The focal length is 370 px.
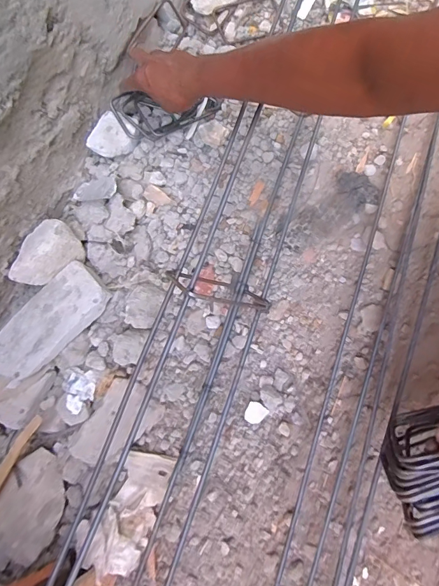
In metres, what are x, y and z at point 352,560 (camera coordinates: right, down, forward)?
(0.173, 0.307, 0.522)

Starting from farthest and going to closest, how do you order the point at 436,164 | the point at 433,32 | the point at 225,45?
the point at 225,45 > the point at 436,164 > the point at 433,32

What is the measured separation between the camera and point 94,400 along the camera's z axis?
0.58 meters

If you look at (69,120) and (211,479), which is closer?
(69,120)

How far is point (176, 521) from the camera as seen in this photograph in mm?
578

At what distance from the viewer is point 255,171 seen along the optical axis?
1.796ft

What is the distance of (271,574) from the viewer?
1.806 feet

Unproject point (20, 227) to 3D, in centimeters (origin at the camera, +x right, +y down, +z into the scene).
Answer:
(-24.5, -9.9, 52.4)

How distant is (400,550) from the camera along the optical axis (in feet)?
1.70

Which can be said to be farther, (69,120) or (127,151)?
(127,151)

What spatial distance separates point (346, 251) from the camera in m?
0.52

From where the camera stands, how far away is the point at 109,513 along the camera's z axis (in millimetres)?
565

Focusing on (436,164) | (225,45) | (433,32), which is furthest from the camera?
(225,45)

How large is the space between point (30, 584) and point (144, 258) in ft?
1.23

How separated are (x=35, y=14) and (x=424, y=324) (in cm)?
60.4

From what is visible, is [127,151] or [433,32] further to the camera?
[127,151]

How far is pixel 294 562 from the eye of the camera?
543 millimetres

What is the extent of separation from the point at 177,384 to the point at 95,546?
181 millimetres

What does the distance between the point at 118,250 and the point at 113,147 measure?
0.15 meters

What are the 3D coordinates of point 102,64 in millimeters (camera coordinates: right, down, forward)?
(-161, -323, 488)

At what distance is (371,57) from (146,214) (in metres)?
0.41

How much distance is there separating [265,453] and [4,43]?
1.835ft

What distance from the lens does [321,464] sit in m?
0.54
